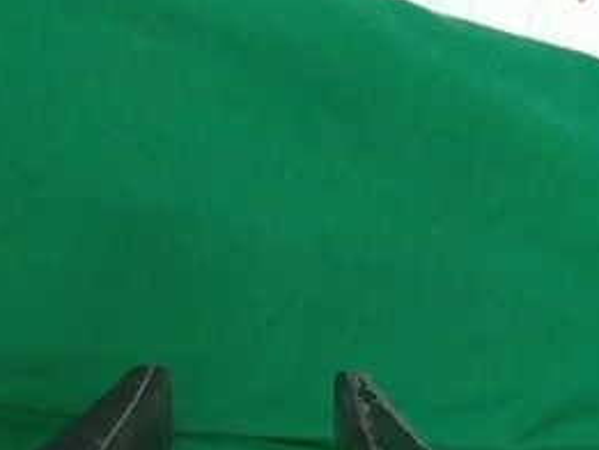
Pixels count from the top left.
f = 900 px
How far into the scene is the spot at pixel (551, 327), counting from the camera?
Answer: about 23cm
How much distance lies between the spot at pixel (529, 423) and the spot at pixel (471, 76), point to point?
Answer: about 9cm
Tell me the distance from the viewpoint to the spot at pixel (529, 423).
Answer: about 22cm
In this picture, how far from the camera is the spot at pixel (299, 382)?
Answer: about 21cm
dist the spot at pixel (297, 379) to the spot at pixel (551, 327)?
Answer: about 7cm
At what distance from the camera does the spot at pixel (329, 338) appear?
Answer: about 21cm
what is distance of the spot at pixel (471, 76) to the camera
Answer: about 21cm
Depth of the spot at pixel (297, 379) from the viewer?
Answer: about 21cm
